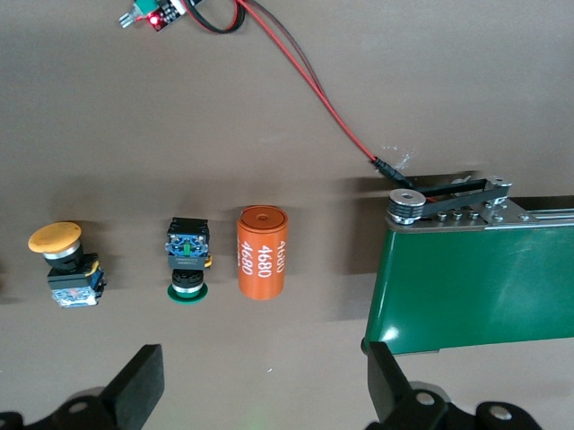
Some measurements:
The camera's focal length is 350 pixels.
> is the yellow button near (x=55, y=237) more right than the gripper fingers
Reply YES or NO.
NO
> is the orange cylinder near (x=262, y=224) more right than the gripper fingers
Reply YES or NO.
NO
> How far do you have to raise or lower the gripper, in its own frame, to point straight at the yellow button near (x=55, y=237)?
up: 3.5 centimetres
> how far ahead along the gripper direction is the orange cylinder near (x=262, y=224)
14.0 centimetres
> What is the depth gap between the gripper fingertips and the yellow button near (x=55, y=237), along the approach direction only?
12.9 centimetres
